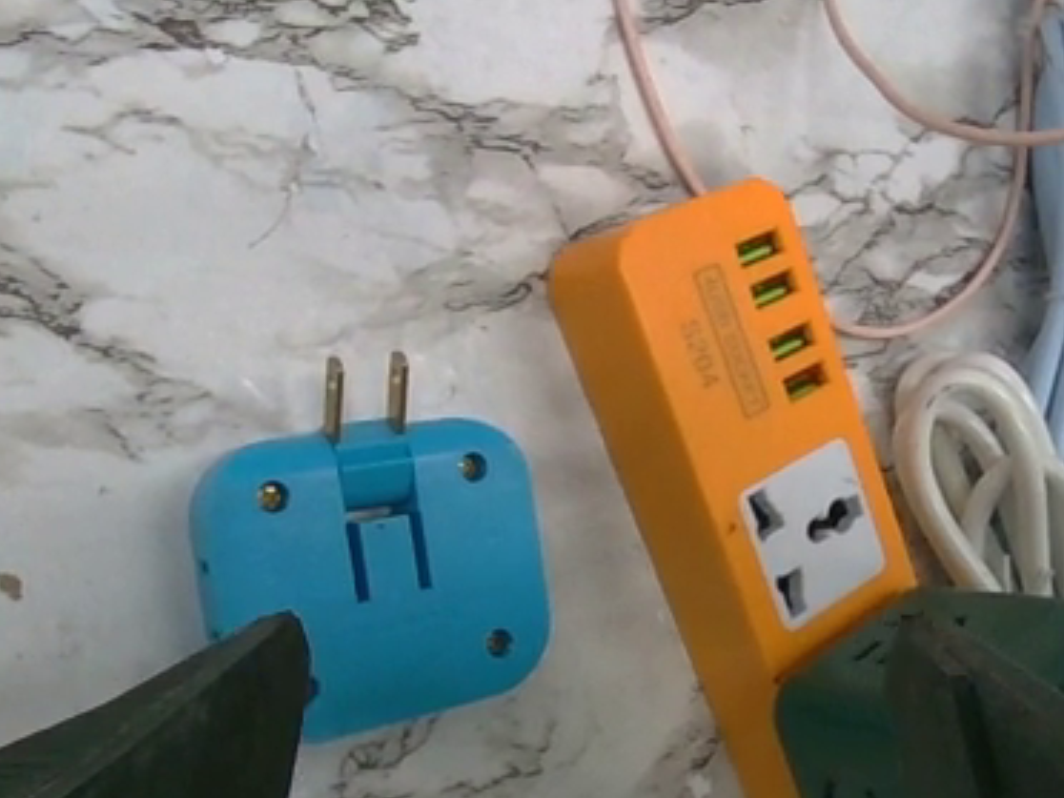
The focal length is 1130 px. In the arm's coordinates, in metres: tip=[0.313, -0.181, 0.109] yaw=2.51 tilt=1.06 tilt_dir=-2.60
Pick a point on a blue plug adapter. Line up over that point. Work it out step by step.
Blue plug adapter: at (381, 530)
Spot straight below the gripper: (388, 624)
Offset right in the picture ~ -0.002 m
Offset up in the picture ~ 0.018 m
Picture right, in the arm's axes = (cos(yaw), sin(yaw)) = (cos(2.51), sin(2.51)) = (-0.807, 0.590)
Picture up, in the arm's axes = (-sin(yaw), cos(yaw)) = (-0.590, -0.807)
Move = offset right * picture right + offset up * picture up = -0.002 * (-0.807, 0.590) + 0.018 * (-0.590, -0.807) = (-0.009, -0.016) m
New position = tip + move = (0.313, -0.181) + (-0.009, -0.016) = (0.304, -0.197) m
Distance to move = sqrt((-0.009)**2 + (-0.016)**2) = 0.018 m
Lined up already (within 0.02 m)? 0.018 < 0.02, so yes
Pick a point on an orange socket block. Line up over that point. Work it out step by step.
Orange socket block: at (693, 318)
Spot straight below the gripper: (388, 624)
Offset right in the picture ~ 0.058 m
Offset up in the picture ~ 0.063 m
Picture right, in the arm's axes = (cos(yaw), sin(yaw)) = (cos(2.51), sin(2.51)) = (-0.807, 0.590)
Picture up, in the arm's axes = (-sin(yaw), cos(yaw)) = (-0.590, -0.807)
Move = offset right * picture right + offset up * picture up = 0.058 * (-0.807, 0.590) + 0.063 * (-0.590, -0.807) = (-0.084, -0.017) m
New position = tip + move = (0.313, -0.181) + (-0.084, -0.017) = (0.229, -0.198) m
Distance to move = sqrt((-0.084)**2 + (-0.017)**2) = 0.086 m
Lined up already (within 0.02 m)? 0.086 >= 0.02, so no
